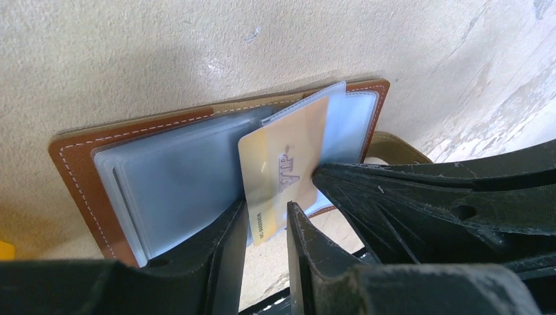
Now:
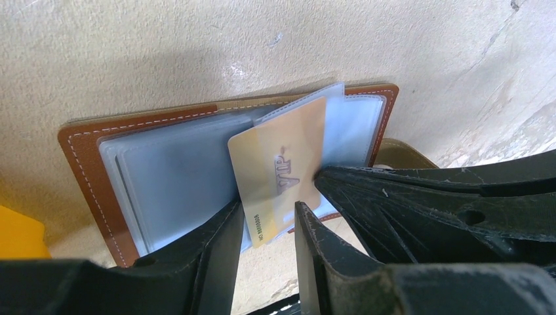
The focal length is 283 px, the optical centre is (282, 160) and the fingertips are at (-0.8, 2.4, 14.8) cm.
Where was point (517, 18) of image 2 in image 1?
[495, 1]
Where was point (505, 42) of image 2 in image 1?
[484, 26]
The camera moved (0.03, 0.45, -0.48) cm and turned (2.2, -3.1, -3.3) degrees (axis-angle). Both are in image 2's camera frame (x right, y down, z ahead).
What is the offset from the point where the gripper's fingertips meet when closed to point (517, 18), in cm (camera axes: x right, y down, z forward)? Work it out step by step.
In image 1: (495, 1)
Lens distortion: small
Without the rotation = (495, 1) rotated by (-2.2, 3.1, 3.3) degrees = (524, 22)
Shift in x = 524 - 517 = 7 px, too small to triangulate
Estimated depth: about 17.5 cm
Right of the camera: about 14.8 cm
Down from the camera: about -8.9 cm
Offset = (right, down, depth) - fingertips = (14.8, -8.9, 17.5) - (-0.8, 2.4, 14.8) = (15.6, -11.3, 2.7) cm
Would closing now pinch that exact spot? no
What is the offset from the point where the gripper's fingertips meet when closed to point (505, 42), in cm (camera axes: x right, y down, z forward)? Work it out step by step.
In image 1: (484, 26)
Lens distortion: small
Without the rotation = (484, 26) rotated by (-2.2, 3.1, 3.3) degrees = (512, 46)
Shift in x = 512 - 505 = 7 px, too small to triangulate
Estimated depth: about 18.5 cm
Right of the camera: about 14.8 cm
Down from the camera: about -7.8 cm
Offset = (right, down, depth) - fingertips = (14.8, -7.8, 18.5) - (-0.8, 2.4, 14.8) = (15.6, -10.2, 3.7) cm
Would closing now pinch that exact spot? no
